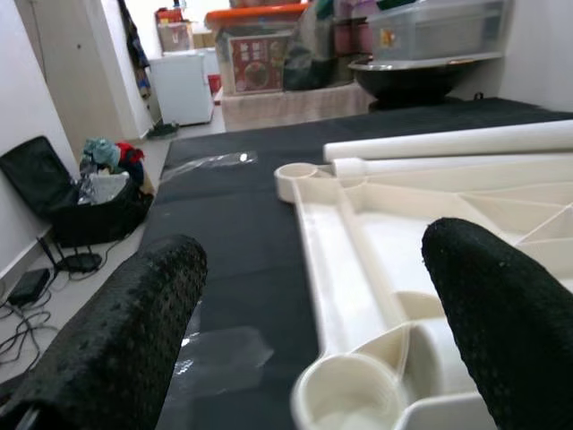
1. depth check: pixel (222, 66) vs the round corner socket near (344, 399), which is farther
pixel (222, 66)
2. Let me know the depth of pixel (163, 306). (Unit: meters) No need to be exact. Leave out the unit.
0.07
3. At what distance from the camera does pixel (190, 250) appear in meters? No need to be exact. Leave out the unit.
0.09
